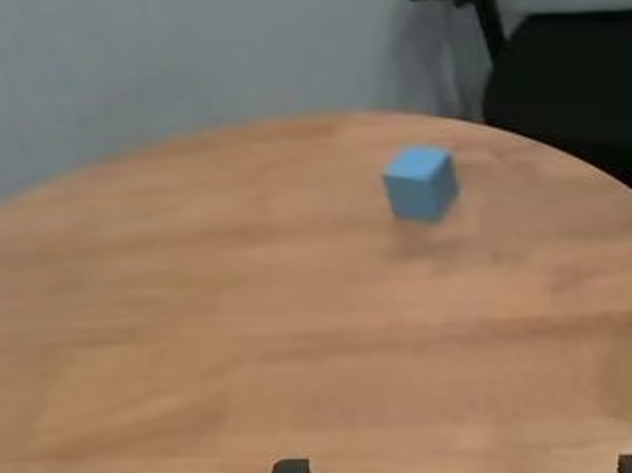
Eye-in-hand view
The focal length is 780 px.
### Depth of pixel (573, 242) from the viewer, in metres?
about 0.393 m

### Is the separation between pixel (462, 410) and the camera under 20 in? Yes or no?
yes

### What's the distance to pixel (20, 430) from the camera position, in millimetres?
about 403 mm

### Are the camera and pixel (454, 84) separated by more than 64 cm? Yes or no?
yes

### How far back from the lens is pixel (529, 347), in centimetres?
about 34.6 cm

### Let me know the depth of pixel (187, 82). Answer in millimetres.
about 857 mm

